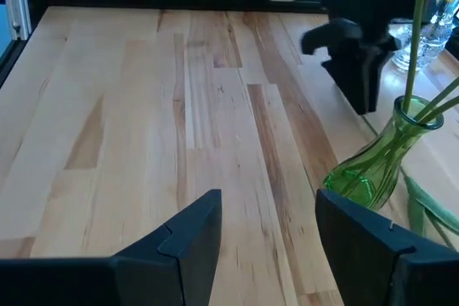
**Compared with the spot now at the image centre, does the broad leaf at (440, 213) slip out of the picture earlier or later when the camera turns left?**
earlier

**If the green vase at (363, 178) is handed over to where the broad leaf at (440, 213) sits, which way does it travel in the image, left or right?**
right

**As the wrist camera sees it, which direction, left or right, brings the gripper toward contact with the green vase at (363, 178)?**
right

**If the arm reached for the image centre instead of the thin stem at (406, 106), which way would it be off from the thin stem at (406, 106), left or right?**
left

